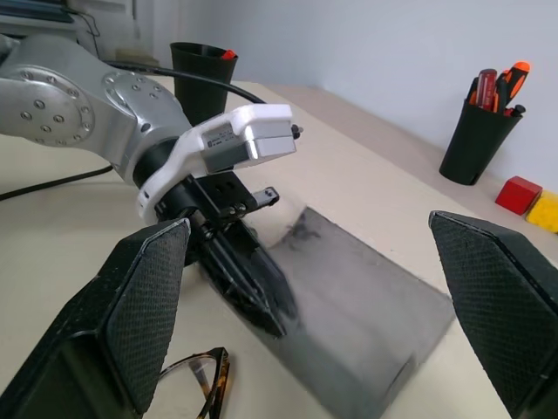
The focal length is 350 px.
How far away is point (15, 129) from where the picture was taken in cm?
20.3

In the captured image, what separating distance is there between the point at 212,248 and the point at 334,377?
0.11 meters

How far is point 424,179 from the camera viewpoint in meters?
0.52

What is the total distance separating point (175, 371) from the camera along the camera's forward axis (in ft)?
0.63

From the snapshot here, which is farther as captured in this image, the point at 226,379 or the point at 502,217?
the point at 502,217

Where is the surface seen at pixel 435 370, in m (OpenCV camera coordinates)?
(0.105, 0.105, 0.225)

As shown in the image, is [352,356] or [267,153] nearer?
[267,153]

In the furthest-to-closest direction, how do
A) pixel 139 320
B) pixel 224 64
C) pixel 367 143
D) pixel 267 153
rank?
pixel 367 143
pixel 224 64
pixel 267 153
pixel 139 320

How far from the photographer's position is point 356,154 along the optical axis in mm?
547

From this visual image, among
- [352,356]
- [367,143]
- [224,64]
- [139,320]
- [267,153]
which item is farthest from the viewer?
[367,143]

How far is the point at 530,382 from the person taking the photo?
0.06m

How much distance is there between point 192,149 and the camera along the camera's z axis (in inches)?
7.23

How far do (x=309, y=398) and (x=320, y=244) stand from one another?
147 mm

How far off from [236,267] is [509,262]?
0.528ft

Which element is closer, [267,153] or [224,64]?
[267,153]

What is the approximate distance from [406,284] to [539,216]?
0.990ft

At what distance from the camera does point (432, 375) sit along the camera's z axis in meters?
0.22

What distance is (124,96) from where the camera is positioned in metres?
0.21

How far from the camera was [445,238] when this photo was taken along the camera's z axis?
0.306ft

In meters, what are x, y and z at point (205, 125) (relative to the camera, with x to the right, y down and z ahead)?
(-0.037, -0.044, 0.177)

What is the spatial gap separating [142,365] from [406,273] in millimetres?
280

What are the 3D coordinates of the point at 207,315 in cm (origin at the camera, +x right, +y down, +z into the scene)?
(-4.6, 6.9, 22.6)

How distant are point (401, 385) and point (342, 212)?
195mm
